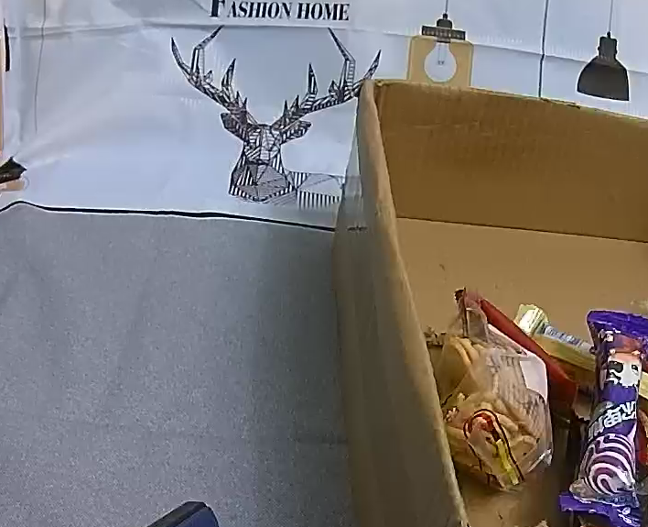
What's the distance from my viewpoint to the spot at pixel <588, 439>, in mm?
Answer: Around 273 mm
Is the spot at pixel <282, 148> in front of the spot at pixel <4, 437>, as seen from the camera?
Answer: No
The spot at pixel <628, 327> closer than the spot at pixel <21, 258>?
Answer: Yes
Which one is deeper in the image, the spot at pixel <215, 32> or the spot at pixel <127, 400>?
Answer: The spot at pixel <215, 32>
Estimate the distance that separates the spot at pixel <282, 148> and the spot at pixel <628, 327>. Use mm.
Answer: Around 375 mm
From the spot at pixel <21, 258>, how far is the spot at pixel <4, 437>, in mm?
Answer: Around 164 mm
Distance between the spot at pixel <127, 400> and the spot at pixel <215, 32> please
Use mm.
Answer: Around 376 mm
